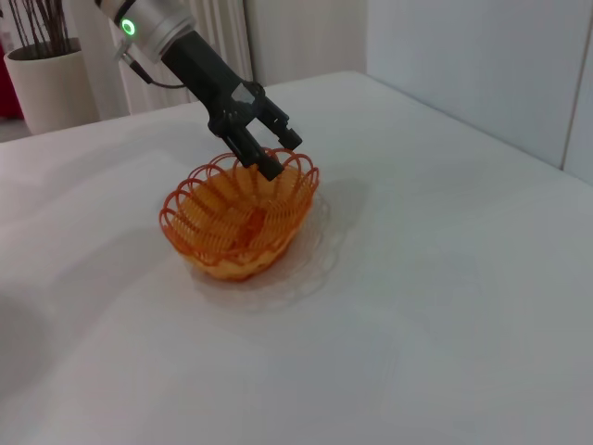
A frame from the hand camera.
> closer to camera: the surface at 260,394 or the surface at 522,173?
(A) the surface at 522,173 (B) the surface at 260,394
B
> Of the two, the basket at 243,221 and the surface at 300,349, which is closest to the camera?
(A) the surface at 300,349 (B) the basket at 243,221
A
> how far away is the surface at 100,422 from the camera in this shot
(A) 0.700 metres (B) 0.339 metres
B
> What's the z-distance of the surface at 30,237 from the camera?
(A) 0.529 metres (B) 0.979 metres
A
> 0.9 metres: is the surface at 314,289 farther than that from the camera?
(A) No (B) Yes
A
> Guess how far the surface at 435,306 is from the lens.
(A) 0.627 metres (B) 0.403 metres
B
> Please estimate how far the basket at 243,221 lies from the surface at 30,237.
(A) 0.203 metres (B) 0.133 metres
A
